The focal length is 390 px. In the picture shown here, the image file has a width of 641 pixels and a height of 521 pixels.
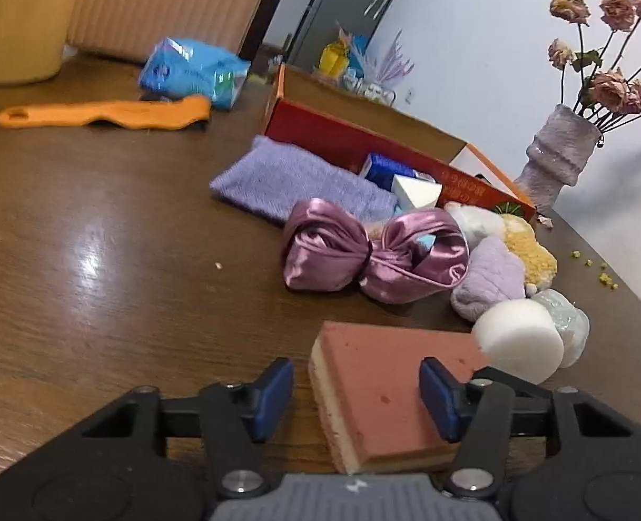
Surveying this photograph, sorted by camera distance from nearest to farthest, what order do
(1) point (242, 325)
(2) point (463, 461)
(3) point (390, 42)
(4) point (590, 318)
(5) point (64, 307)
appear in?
(2) point (463, 461), (5) point (64, 307), (1) point (242, 325), (4) point (590, 318), (3) point (390, 42)

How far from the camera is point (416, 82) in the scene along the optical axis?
1.878 metres

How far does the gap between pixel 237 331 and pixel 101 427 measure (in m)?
0.118

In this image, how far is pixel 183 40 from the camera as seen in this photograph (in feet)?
1.401

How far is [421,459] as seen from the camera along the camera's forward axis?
0.134 meters

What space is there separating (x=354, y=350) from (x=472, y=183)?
0.285m

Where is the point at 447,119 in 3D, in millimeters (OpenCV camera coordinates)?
(532, -609, 1549)

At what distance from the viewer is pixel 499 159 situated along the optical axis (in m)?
1.203

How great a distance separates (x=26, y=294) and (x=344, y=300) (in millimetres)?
187

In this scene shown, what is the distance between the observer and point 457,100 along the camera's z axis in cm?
150.1

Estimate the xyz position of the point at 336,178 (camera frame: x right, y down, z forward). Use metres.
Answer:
(0.012, -0.065, 0.308)

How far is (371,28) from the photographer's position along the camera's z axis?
2668 mm

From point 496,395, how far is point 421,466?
6.5cm

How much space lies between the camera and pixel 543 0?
1045 millimetres

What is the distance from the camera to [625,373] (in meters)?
0.329

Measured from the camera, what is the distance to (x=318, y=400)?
0.174 metres

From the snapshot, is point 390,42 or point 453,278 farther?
point 390,42

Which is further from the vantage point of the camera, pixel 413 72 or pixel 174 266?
pixel 413 72

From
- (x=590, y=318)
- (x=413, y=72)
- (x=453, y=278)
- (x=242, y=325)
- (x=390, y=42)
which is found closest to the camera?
(x=242, y=325)

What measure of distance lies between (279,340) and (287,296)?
36 millimetres

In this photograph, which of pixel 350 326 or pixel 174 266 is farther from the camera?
pixel 174 266

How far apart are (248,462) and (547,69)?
1388mm

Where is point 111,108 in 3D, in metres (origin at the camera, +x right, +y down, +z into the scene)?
(-0.216, -0.154, 0.341)
